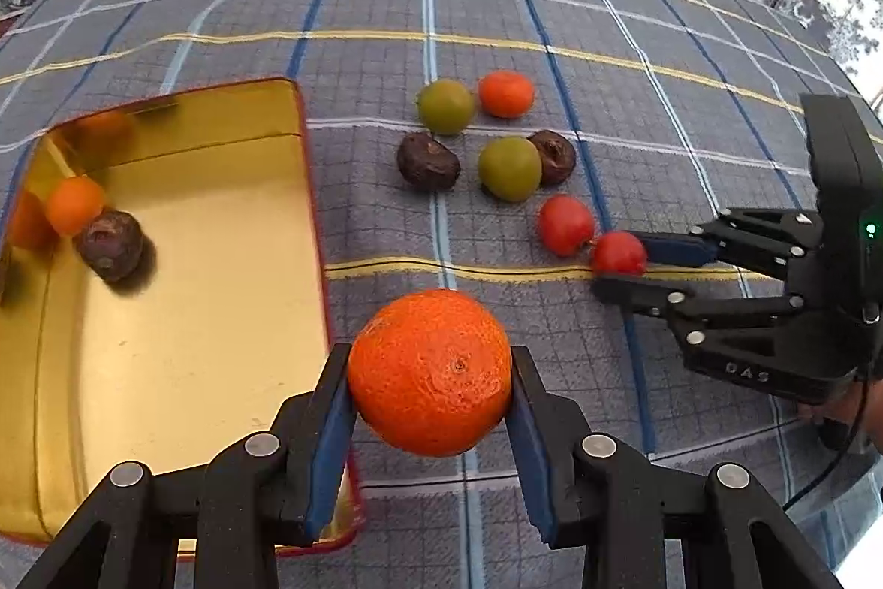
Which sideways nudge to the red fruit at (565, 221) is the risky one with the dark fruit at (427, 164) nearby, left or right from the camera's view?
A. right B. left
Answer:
B.
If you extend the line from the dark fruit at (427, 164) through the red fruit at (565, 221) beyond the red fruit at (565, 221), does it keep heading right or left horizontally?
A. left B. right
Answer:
B.
